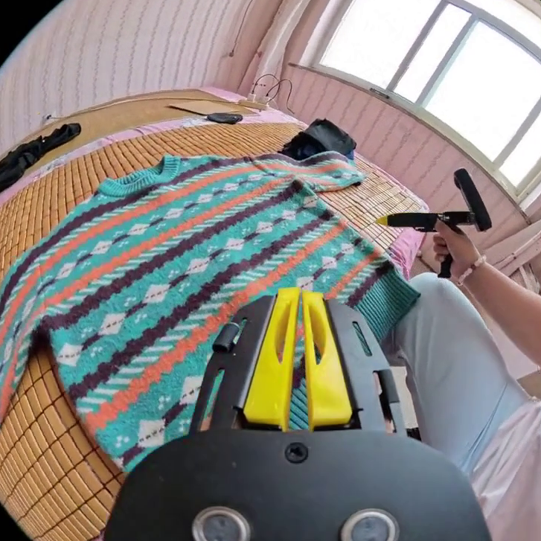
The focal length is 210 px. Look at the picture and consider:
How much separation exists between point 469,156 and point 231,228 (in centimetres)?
192.2

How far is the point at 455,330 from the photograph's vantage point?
12.04 inches

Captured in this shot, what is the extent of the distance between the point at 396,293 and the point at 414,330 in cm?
10.0

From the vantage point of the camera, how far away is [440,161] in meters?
1.23

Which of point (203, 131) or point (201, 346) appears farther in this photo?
point (203, 131)

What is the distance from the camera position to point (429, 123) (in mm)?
1150

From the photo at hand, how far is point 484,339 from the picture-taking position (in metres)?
0.26

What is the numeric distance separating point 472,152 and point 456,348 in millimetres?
1856

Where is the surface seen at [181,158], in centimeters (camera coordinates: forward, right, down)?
(56.7, -27.9, -33.9)

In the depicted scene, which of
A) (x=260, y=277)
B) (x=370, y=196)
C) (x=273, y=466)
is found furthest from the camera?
(x=370, y=196)

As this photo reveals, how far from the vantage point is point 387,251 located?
1.894 feet

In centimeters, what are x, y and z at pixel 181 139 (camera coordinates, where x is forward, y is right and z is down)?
(73.5, -37.9, -53.1)

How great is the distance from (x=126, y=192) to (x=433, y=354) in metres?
0.80

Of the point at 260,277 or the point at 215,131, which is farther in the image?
the point at 215,131

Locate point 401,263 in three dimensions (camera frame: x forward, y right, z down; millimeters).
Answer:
(578, 411, -30)

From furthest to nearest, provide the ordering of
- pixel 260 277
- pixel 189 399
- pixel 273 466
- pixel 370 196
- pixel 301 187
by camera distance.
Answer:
pixel 370 196 > pixel 301 187 > pixel 260 277 > pixel 189 399 > pixel 273 466

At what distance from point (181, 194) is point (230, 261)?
0.845 ft

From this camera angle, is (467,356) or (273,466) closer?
(273,466)

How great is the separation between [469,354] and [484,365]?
0.04 m

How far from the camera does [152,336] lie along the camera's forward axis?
0.924ft

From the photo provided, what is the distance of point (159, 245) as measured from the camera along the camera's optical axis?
1.269 ft

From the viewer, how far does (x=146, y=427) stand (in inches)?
7.96

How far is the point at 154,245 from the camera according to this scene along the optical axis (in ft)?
1.26
